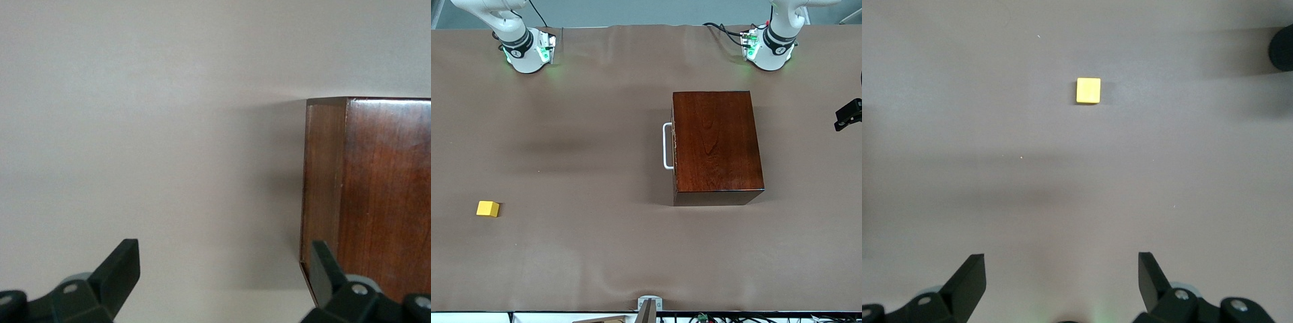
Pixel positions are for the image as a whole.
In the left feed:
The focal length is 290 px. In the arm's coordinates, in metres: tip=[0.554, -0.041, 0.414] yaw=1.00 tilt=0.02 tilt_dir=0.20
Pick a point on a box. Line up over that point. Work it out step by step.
Box: pixel (405, 203)
Spot straight below the gripper: (234, 154)
Error right in the picture: about 0.228 m
Error up in the picture: about -0.040 m
Picture right, in the arm's axes = (cos(yaw), sin(yaw)) = (cos(1.00), sin(1.00)) = (0.540, 0.841)
Picture up, in the arm's axes = (-sin(yaw), cos(yaw)) = (-0.841, 0.540)
Move = error right * picture right + error up * picture up = 0.228 * (0.540, 0.841) + (-0.040) * (-0.841, 0.540) = (0.157, 0.170) m
New position = tip + move = (0.554, -0.041) + (0.157, 0.170) = (0.711, 0.129) m
Length of the move = sqrt(0.157^2 + 0.170^2) = 0.231 m
Lined up to begin with (within 0.02 m)? 0.231 >= 0.02, so no
